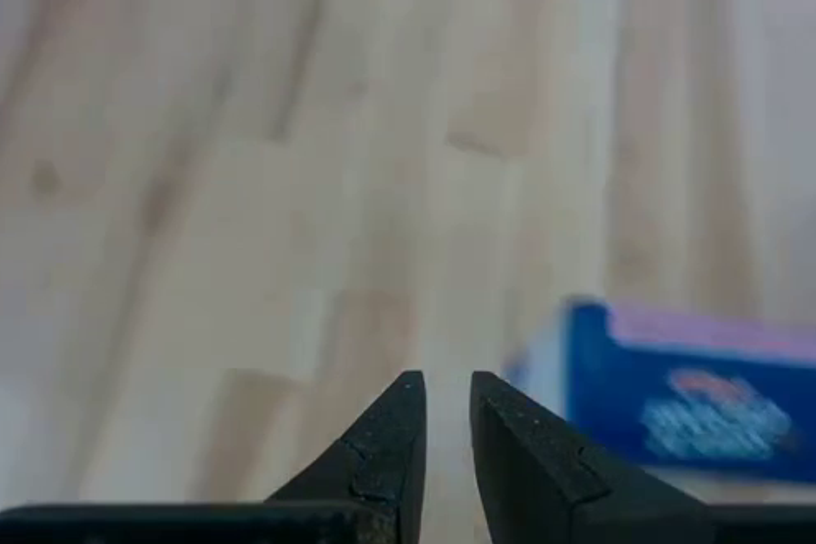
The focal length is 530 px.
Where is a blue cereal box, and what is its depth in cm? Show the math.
Pixel: (703, 393)
Endpoints: (676, 467), (693, 315)
Apparent size = √((693 - 676)² + (467 - 315)²) = 153 px
Real size ≈ 3.9 cm
Depth = focal length · real size / apparent size = 530 · 3.9 / 153 = 13.5 cm
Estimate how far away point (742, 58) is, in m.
0.32
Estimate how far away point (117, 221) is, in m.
0.28
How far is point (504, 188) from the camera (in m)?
0.29
